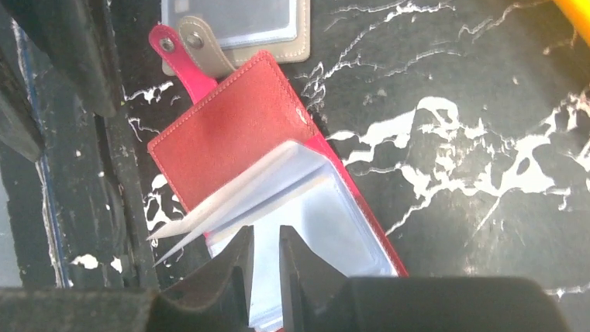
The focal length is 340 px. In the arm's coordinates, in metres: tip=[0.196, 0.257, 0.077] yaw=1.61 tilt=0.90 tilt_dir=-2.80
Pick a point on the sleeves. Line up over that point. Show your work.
Sleeves: at (313, 224)
Going straight down, the gripper lands at: (294, 219)
Offset right in the picture ≈ 0.011 m
Offset up in the picture ≈ -0.002 m
Picture right, in the arm's axes = (cos(yaw), sin(yaw)) = (cos(1.61), sin(1.61)) = (-0.039, 0.999)
Picture up, in the arm's axes = (-sin(yaw), cos(yaw)) = (-0.999, -0.039)
Move = offset right × picture right + offset up × picture up = 0.011 × (-0.039, 0.999) + (-0.002) × (-0.999, -0.039) = (0.002, 0.011) m
New position = tip + move = (0.196, 0.257) + (0.002, 0.011) = (0.198, 0.268) m
Distance to move = √(0.002² + 0.011²) = 0.011 m
Lined up before moving (within 0.02 m)? 0.011 < 0.02, so yes
